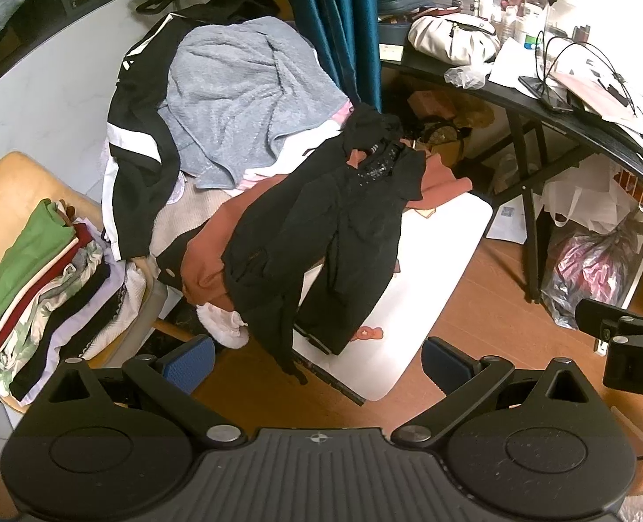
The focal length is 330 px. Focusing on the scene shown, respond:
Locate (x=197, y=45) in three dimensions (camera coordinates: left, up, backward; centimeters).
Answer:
(24.5, 42.6, -50.6)

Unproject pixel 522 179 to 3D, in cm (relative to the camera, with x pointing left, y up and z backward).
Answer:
(-52.7, 21.2, -71.5)

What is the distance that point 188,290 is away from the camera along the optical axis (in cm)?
53.8

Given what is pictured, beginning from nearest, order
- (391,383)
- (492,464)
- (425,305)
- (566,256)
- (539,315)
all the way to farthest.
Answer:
(492,464) < (391,383) < (425,305) < (566,256) < (539,315)

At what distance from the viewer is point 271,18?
55.8 cm

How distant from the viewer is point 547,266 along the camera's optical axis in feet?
3.03

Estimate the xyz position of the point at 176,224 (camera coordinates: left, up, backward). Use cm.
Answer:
(27.8, 7.0, -58.0)

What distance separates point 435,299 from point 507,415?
500 mm

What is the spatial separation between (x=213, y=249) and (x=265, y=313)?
14.6 centimetres

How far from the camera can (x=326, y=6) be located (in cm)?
50.1

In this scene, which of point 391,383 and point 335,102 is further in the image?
point 335,102

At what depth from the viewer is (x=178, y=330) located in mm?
849

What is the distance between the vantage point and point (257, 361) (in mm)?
988

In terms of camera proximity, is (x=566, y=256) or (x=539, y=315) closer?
(x=566, y=256)

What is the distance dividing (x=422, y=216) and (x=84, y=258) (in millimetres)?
694

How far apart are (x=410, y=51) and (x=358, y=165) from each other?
352 mm

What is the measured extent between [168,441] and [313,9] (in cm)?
71.0

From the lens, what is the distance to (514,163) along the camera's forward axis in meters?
0.95

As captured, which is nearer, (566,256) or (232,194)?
(232,194)

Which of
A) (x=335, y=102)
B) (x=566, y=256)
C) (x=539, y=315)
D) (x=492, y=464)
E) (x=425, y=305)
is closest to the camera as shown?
(x=492, y=464)

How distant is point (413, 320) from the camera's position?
1.697ft

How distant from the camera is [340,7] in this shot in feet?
1.67

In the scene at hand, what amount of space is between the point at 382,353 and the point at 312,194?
0.955 feet
